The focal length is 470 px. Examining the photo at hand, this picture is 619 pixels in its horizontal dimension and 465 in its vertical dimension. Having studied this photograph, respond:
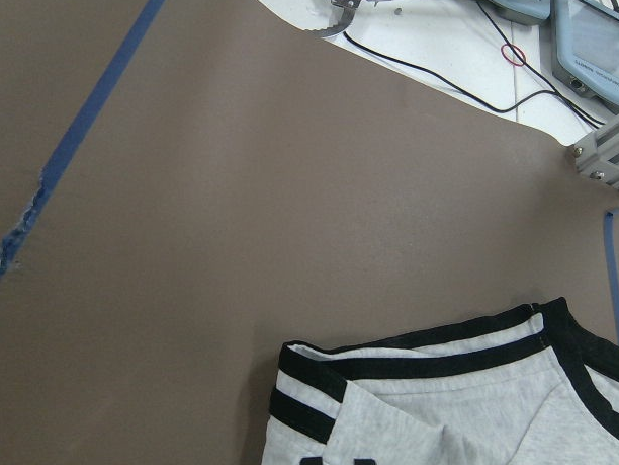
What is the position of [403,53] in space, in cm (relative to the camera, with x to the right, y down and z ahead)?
(11.6, -22.2, 58.4)

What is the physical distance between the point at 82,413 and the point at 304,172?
7.43 inches

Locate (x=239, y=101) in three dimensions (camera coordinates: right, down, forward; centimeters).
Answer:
(-4.8, -9.0, 32.3)

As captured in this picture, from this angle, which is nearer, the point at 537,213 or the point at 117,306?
the point at 117,306

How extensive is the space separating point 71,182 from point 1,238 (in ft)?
0.148

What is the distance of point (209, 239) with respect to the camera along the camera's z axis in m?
0.271

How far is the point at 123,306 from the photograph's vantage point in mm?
239

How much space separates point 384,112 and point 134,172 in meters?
0.196

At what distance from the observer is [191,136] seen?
0.297 m

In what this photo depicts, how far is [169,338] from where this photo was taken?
0.785 feet

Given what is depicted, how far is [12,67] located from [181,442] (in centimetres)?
23.4

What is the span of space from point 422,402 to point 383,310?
0.186 ft

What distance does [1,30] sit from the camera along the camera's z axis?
283 millimetres

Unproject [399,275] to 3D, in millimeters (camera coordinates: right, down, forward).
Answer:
(58, 28, 306)

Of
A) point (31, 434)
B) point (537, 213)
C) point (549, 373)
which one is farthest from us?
point (537, 213)

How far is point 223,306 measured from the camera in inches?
10.09

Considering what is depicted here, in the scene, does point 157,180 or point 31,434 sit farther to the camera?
point 157,180

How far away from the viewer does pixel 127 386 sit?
0.223 meters

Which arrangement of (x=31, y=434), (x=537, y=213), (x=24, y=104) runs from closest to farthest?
1. (x=31, y=434)
2. (x=24, y=104)
3. (x=537, y=213)

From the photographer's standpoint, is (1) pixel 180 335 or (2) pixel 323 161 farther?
(2) pixel 323 161

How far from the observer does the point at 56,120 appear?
0.271 meters

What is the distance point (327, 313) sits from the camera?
0.276 m

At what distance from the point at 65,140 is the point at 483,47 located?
22.74 inches
